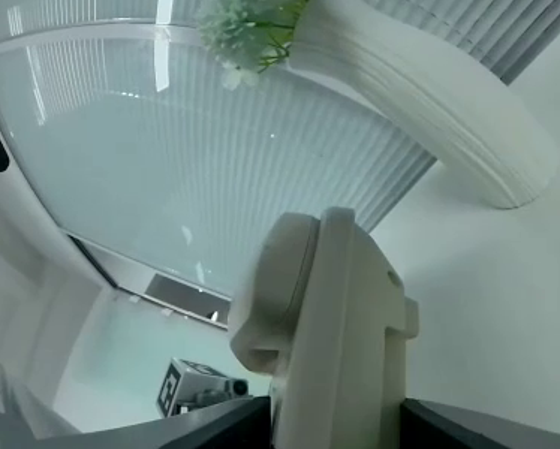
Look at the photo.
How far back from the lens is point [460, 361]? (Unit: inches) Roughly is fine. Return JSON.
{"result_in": 5}

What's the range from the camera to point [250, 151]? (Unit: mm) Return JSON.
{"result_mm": 534}

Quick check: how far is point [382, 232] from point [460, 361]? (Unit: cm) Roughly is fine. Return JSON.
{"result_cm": 32}

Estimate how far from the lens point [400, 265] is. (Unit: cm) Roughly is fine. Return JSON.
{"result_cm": 30}

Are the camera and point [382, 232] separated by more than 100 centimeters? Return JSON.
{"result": false}

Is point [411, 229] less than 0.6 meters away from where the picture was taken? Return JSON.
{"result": true}

